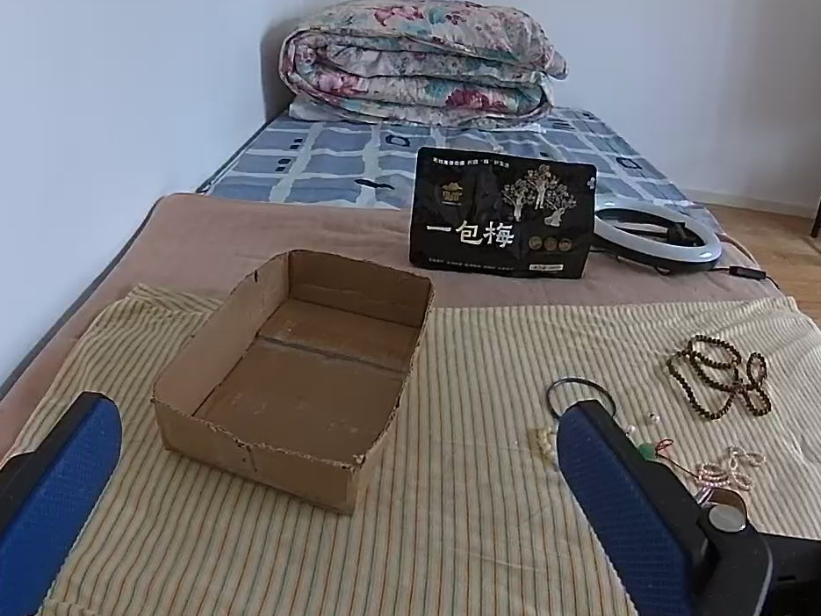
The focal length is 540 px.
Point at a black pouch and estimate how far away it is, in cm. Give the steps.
Pixel: (508, 215)
Edge pixels: (498, 273), (508, 155)
Span in pixels = √((508 - 498)² + (273 - 155)²) = 118 px
Real span ≈ 14.8 cm
Depth = focal length · real span / span in pixels = 540 · 14.8 / 118 = 67.7 cm
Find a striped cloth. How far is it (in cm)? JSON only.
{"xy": [216, 612], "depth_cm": 28.1}
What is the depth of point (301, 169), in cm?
105.7
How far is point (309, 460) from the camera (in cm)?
33.0
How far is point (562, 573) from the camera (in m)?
0.299
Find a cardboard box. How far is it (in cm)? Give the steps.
Pixel: (284, 390)
Edge pixels: (200, 327), (399, 400)
Span in pixels = √((399 - 200)² + (400 - 327)²) = 212 px
Real span ≈ 18.4 cm
Depth = focal length · real span / span in pixels = 540 · 18.4 / 212 = 46.9 cm
